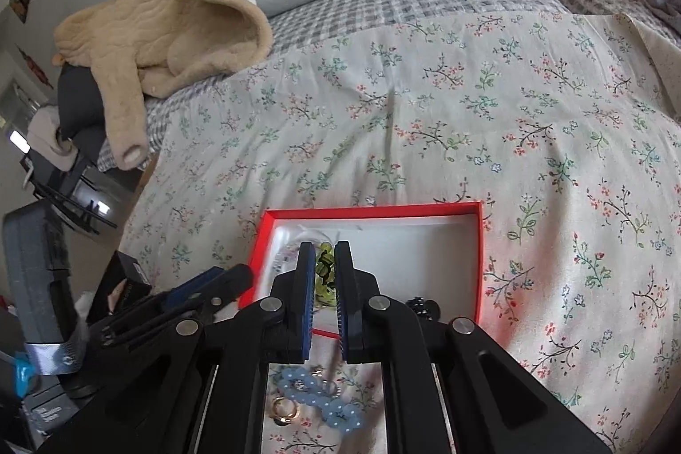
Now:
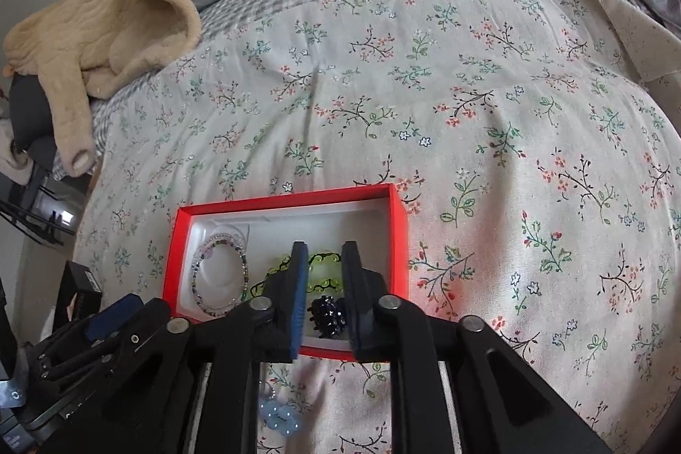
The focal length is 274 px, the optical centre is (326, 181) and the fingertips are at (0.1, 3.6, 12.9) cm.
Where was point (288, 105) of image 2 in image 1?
[366, 123]
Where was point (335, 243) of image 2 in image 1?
[425, 253]
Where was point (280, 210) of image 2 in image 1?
[375, 220]
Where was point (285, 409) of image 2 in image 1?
[349, 407]
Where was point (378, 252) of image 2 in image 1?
[463, 262]
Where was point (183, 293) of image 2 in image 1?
[261, 292]
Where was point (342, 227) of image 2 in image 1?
[432, 238]
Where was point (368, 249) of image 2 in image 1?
[453, 260]
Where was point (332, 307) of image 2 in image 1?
[425, 307]
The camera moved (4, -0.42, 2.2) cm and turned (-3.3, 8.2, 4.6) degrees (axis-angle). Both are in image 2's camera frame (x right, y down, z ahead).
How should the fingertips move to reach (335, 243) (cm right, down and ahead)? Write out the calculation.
In image 1: (425, 253)
Lens distortion: too large to triangulate
Depth by eye: about 16.2 cm
Right of the camera = (x - centre x) * depth / focal length = (335 - 326) * 16.2 / 274 = 0.5 cm
Down from the camera = (y - centre y) * depth / focal length = (243 - 181) * 16.2 / 274 = 3.7 cm
From the fingertips = (right, down, depth) - fingertips = (0.5, 3.7, 16.2) - (0.1, 3.6, 12.9) = (0.4, 0.1, 3.3) cm
Is that point where the fingertips would close? no
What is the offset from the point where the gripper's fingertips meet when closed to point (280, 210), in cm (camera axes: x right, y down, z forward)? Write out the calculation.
In image 1: (375, 220)
Lens distortion: small
Corrected for the turn = (375, 220) rotated by (3.3, -8.2, -4.6) degrees = (337, 201)
Shift in x = 337 - 280 = 57 px
Pixels from centre = 337 - 326 = 11 px
Depth = (focal length * move right - pixels from centre * move ahead) / shift = (274 * 4 - 11 * 2.2) / 57 = (1096 - 24.2) / 57 = 1071.8 / 57 = 18.8 cm
Right of the camera = (x - centre x) * depth / focal length = (280 - 326) * 18.8 / 274 = -3.2 cm
Down from the camera = (y - centre y) * depth / focal length = (210 - 181) * 18.8 / 274 = 2.0 cm
From the fingertips = (right, down, depth) - fingertips = (-3.2, 2.0, 18.8) - (0.1, 3.6, 12.9) = (-3.3, -1.6, 5.9) cm
Is that point where the fingertips would close? no
